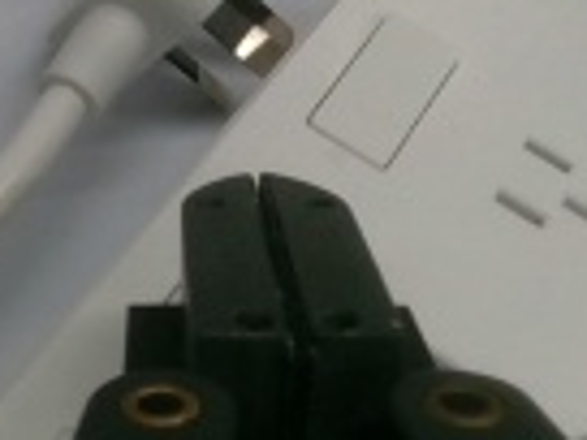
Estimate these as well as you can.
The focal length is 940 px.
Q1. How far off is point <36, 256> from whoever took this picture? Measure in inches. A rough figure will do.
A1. About 6 inches

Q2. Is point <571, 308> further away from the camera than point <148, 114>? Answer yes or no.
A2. No

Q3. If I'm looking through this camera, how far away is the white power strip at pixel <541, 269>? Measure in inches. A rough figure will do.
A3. About 6 inches

